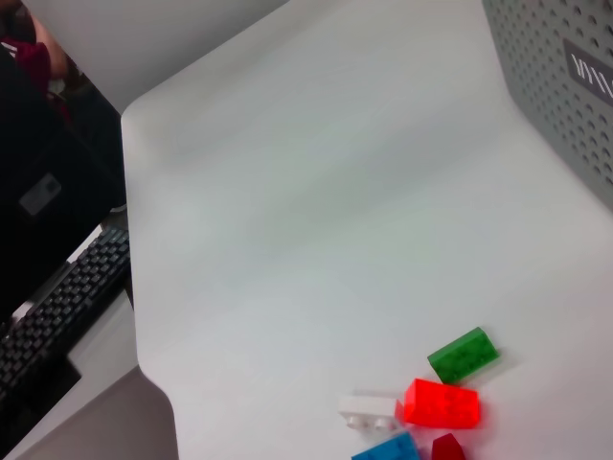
Operator: Which of the spot at (541, 96) and the spot at (214, 151) is at the greater distance from the camera?
Robot: I think the spot at (214, 151).
Operator: hey which is further back, the spot at (28, 282) or the spot at (534, 163)
Robot: Probably the spot at (28, 282).
Operator: Along the viewing direction, how far away is the spot at (89, 404) in centimetres?
Robot: The spot at (89, 404) sits about 71.8 cm away.
Operator: Say the depth of the spot at (418, 367). (Unit: centimetres)
Robot: 31.3 cm or so.
